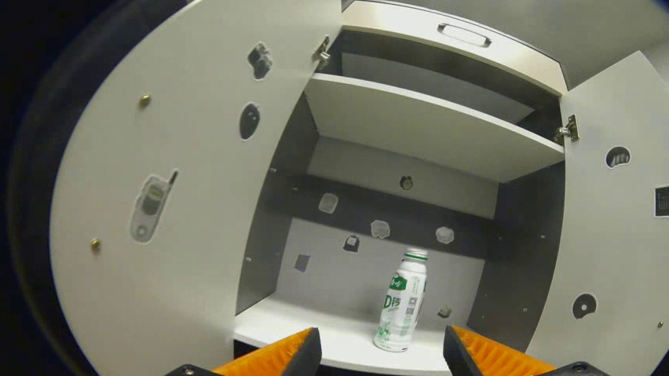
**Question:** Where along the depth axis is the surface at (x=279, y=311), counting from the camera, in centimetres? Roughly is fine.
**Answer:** It's roughly 42 cm from the lens.

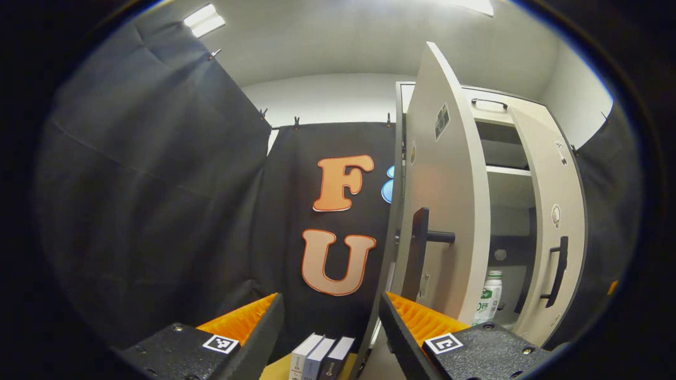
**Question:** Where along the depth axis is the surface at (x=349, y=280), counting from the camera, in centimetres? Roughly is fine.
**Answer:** It's roughly 74 cm from the lens.

